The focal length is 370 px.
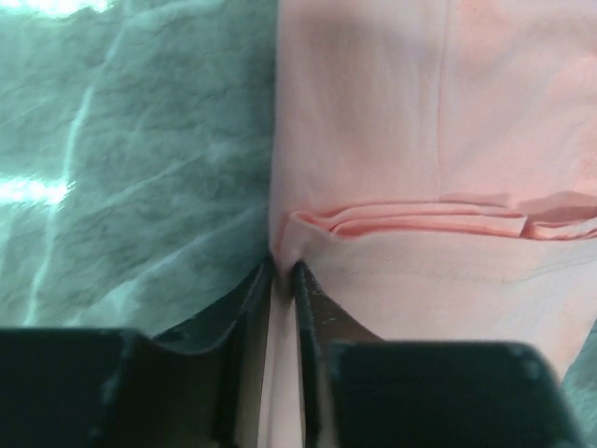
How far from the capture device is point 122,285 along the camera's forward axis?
134mm

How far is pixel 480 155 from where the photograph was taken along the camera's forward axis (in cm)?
16.1

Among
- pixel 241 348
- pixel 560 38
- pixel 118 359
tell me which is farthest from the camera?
pixel 560 38

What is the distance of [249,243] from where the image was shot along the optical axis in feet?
0.48

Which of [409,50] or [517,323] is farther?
[517,323]

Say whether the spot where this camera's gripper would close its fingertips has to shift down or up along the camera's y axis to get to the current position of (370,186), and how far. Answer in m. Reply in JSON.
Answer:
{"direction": "up", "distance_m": 0.034}

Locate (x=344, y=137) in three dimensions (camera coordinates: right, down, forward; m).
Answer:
(0.018, -0.034, 0.139)

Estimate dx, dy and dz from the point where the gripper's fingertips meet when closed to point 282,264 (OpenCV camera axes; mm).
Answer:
(0, -2, 3)

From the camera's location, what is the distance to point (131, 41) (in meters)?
0.11

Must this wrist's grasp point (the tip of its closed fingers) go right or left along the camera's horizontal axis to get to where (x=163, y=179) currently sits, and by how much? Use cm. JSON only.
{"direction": "left", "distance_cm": 4.0}

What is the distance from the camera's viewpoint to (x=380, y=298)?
6.88 inches

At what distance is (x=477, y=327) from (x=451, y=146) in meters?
0.11

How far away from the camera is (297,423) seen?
19.7 cm

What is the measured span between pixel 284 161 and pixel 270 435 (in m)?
0.15

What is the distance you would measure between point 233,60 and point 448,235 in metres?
0.12

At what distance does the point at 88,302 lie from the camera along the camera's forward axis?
13.2 centimetres

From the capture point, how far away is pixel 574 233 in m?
0.19

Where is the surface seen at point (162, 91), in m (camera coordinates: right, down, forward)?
(-0.042, -0.043, 0.114)

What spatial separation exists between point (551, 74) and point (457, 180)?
0.06 metres

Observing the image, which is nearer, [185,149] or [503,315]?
[185,149]

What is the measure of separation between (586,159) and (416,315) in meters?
0.12

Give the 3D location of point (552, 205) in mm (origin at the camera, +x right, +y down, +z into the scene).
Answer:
(132, -11, 186)

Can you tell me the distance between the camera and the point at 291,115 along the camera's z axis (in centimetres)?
13.1

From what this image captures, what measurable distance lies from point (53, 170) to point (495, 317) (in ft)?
0.72

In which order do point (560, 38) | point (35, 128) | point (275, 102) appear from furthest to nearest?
1. point (560, 38)
2. point (275, 102)
3. point (35, 128)

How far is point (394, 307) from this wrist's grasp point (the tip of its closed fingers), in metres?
0.07
